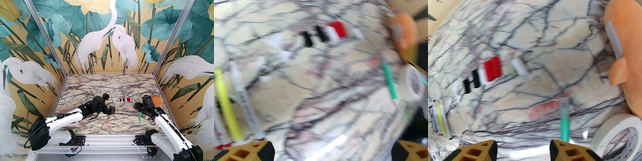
[INFO] fingertip-to-whitish barrel at pixel (242, 99) lateral offset: 13.1 cm left
[INFO] fingertip-to-yellow marker barrel at pixel (226, 105) lateral offset: 14.8 cm left
[INFO] forward reach from the fingertips to the yellow marker barrel at pixel (226, 105): 6.3 cm
